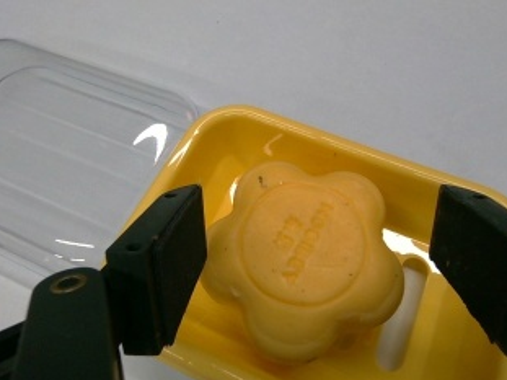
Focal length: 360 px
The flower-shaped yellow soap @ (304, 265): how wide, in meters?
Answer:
0.058 m
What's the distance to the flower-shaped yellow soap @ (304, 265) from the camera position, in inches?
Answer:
4.0 in
